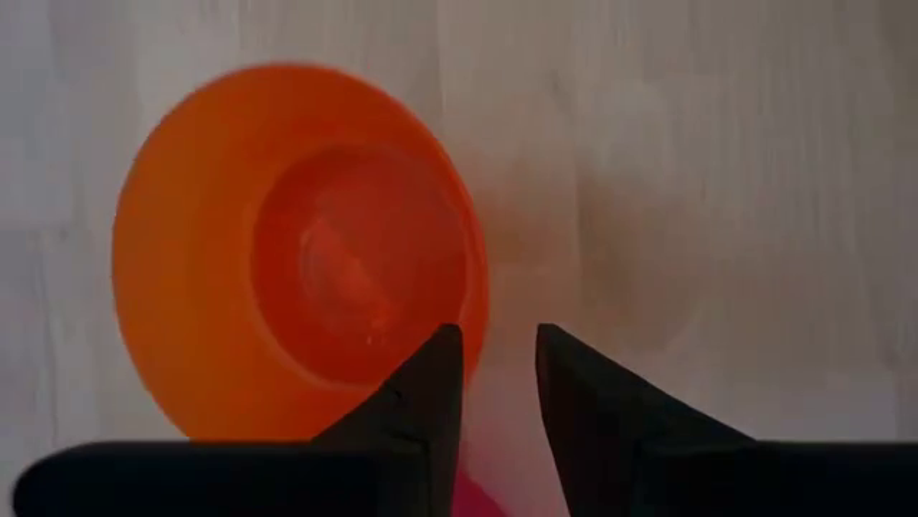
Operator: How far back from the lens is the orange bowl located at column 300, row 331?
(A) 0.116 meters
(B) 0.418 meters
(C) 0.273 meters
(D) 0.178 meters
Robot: D
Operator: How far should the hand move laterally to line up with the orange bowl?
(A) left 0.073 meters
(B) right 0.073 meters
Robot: A
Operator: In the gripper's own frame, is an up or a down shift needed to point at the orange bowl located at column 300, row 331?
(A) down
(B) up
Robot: A
